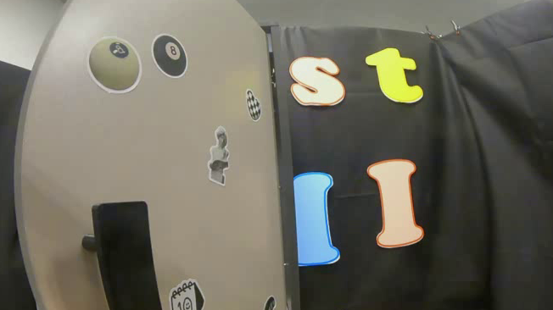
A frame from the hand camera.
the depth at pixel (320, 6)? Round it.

Approx. 1.07 metres

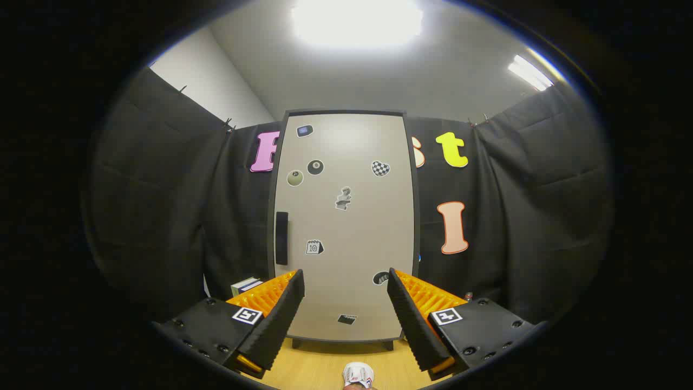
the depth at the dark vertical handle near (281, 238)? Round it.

Approx. 0.38 metres

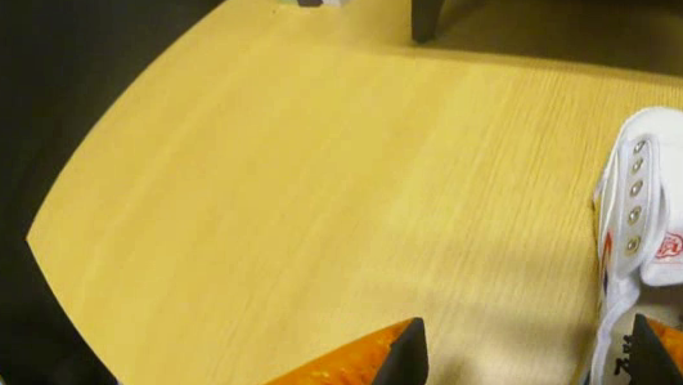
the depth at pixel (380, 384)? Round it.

Approx. 0.11 metres

